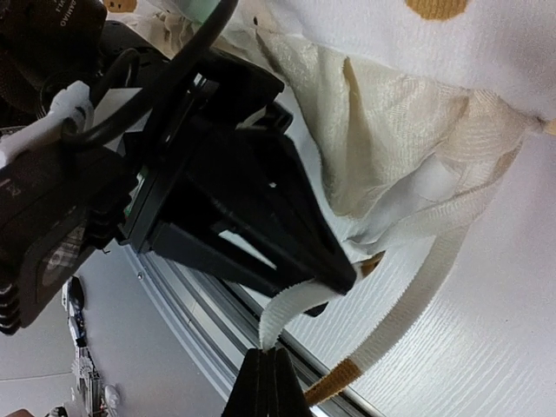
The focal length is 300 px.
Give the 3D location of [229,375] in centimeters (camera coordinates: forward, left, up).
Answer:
(26.7, 4.2, -16.8)

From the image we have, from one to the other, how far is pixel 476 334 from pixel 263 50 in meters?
0.199

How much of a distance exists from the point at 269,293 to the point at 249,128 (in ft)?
0.241

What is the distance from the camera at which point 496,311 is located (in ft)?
0.452

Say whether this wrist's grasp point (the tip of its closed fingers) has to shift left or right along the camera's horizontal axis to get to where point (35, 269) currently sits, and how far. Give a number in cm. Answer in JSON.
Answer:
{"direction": "left", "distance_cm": 5.3}

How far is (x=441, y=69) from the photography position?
0.202 feet

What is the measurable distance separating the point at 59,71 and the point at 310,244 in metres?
0.137

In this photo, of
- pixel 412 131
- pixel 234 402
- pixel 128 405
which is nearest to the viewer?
pixel 234 402

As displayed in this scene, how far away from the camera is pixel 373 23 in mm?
66

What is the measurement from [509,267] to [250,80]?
17.5 cm

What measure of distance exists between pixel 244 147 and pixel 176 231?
42mm

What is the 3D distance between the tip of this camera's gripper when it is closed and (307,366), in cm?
15.6

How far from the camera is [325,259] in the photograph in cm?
11.6

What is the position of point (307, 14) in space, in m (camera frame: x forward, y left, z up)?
(0.080, -0.011, 0.061)

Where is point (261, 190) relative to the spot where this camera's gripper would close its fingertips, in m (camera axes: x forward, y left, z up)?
(0.013, 0.003, 0.059)

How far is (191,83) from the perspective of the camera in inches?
3.97

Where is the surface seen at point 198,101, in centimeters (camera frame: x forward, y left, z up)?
(10.4, 2.7, 4.0)

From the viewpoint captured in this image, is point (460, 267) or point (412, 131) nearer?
point (412, 131)

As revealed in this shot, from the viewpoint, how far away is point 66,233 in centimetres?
6.2

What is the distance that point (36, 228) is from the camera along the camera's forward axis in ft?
0.154

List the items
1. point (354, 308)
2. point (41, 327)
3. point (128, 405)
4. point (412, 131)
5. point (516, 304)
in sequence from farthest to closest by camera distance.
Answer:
point (41, 327), point (128, 405), point (354, 308), point (516, 304), point (412, 131)

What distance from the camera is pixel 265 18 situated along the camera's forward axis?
101 millimetres

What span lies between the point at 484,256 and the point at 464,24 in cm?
14.7

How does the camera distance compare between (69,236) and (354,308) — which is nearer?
(69,236)

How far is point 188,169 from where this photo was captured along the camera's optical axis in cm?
10.2

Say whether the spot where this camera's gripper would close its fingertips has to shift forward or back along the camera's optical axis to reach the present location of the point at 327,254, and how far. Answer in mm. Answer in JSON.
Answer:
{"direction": "forward", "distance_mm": 26}

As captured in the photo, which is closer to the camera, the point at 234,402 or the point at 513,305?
the point at 234,402
